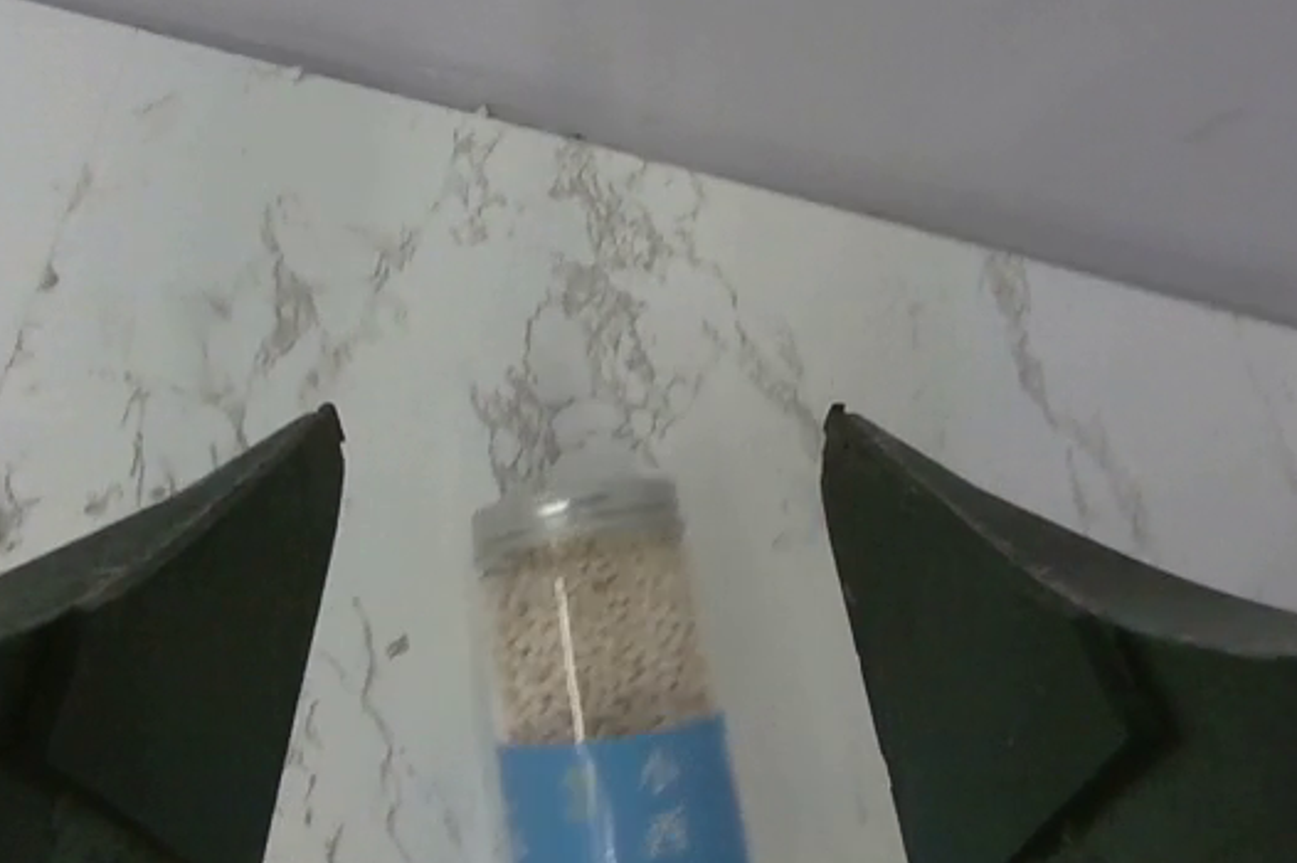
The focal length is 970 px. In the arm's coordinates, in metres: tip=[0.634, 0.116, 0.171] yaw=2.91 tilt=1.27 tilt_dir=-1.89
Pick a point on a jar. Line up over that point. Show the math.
Jar: at (615, 780)
Going straight down, the gripper lands at: (454, 565)
Error right in the image: about 0.035 m
Error up in the image: about -0.056 m
Image right, in the arm's axes = (cos(yaw), sin(yaw)) = (cos(2.91), sin(2.91)) = (-0.973, 0.230)
Image up, in the arm's axes = (-sin(yaw), cos(yaw)) = (-0.230, -0.973)
Move = error right * image right + error up * image up = 0.035 * (-0.973, 0.230) + (-0.056) * (-0.230, -0.973) = (-0.021, 0.063) m
New position = tip + move = (0.634, 0.116) + (-0.021, 0.063) = (0.613, 0.179) m
Length of the move = sqrt((-0.021)^2 + 0.063^2) = 0.066 m
Lined up already (within 0.02 m)? 0.066 >= 0.02, so no
